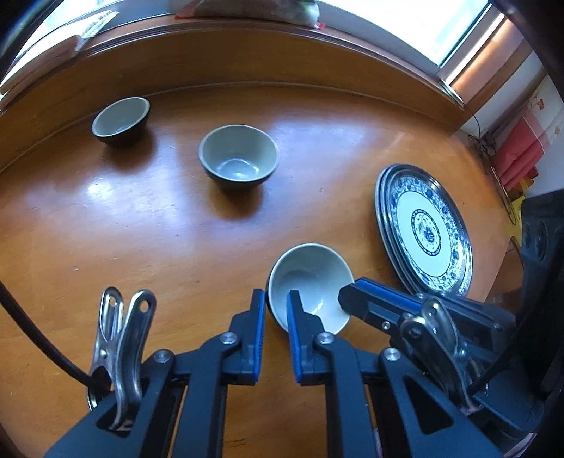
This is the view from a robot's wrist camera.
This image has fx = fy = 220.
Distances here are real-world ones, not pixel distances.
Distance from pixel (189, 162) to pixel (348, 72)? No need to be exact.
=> Roughly 26 centimeters.
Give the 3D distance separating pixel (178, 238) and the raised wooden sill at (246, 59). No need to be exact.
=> Roughly 21 centimeters.
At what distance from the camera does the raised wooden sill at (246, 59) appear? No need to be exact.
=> Roughly 18 centimeters.
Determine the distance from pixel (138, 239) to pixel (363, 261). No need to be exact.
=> Roughly 18 centimeters.
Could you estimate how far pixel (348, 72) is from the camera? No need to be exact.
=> Roughly 23 centimeters.
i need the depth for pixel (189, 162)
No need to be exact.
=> Roughly 16 centimeters.
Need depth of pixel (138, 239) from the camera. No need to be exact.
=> Roughly 13 centimeters.
